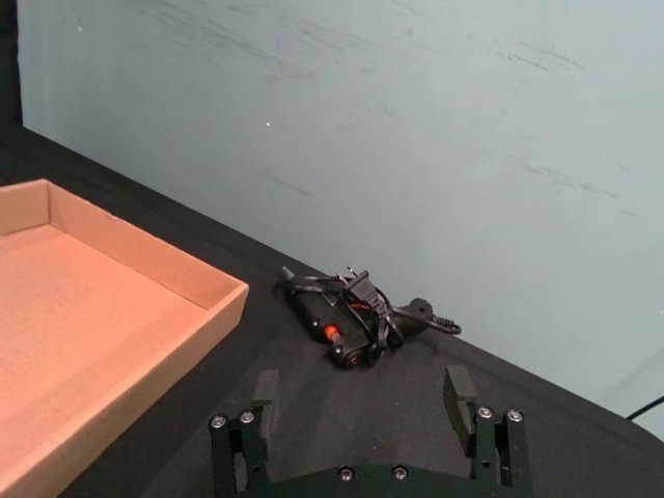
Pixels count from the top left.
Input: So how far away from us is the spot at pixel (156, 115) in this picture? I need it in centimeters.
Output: 76.5 centimeters
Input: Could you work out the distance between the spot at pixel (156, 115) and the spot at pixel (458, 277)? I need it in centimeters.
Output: 62.8 centimeters
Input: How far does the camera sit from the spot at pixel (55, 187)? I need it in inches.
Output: 13.2 inches
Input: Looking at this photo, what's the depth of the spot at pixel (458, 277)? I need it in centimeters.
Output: 70.3 centimeters
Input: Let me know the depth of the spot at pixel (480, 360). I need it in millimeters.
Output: 390 millimeters
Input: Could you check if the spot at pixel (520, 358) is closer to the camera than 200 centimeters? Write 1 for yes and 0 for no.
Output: 1
